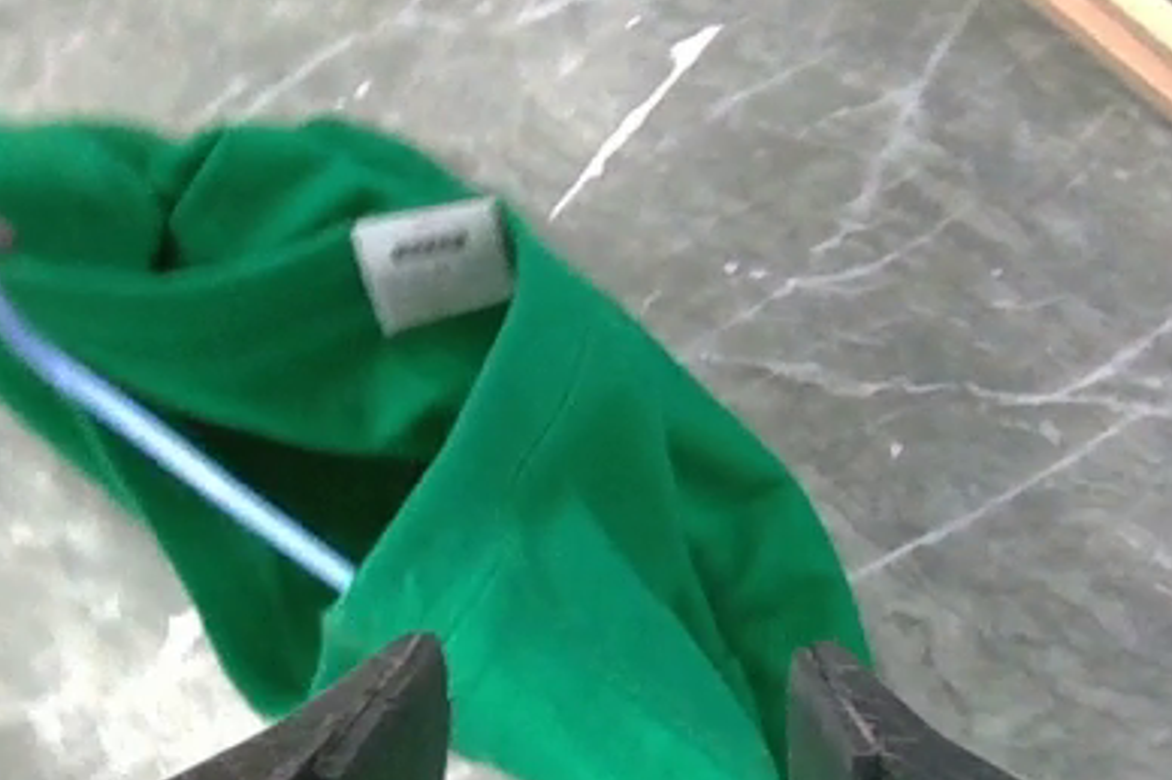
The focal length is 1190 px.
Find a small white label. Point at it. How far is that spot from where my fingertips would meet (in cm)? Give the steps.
Where the fingertips would meet: at (638, 646), depth: about 14.9 cm
Small white label: at (436, 264), depth: about 25.6 cm
Forward = object depth - fingertip depth = 25.6 - 14.9 = 10.7 cm
Right of the fingertips: about -4.6 cm
Down from the fingertips: about -7.0 cm
Total distance = sqrt(forward^2 + right^2 + down^2) = sqrt(10.7^2 + (-4.6)^2 + (-7.0)^2) = 13.6 cm
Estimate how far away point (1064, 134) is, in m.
0.438
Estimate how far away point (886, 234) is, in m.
0.443
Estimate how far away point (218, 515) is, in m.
0.290
